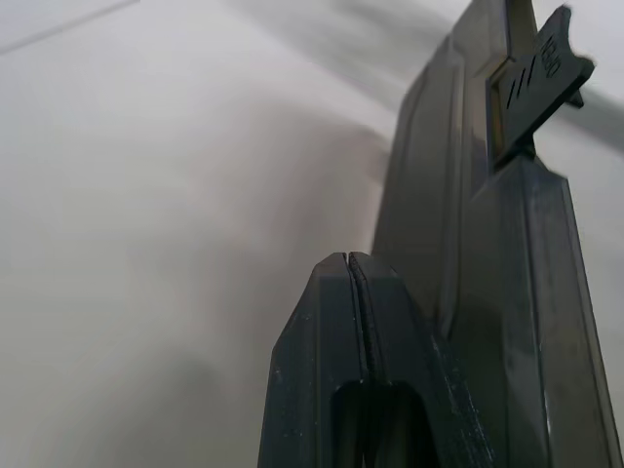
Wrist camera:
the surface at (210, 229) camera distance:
17 centimetres
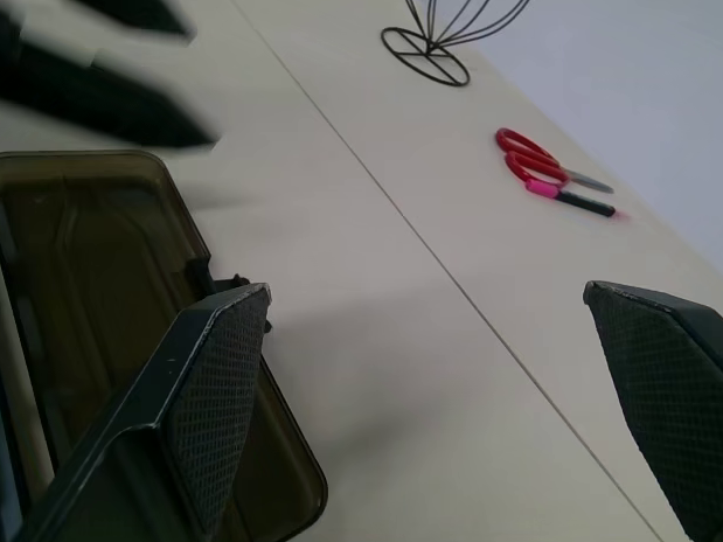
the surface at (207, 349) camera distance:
7 centimetres
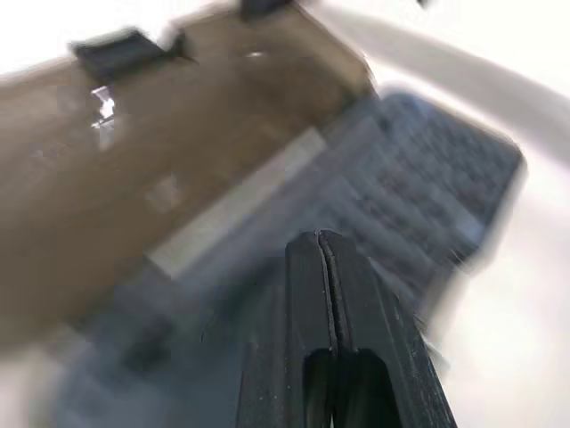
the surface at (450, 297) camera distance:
13 centimetres
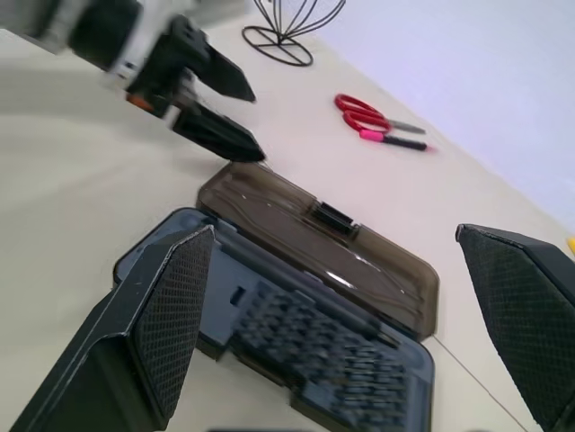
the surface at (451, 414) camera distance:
23 centimetres
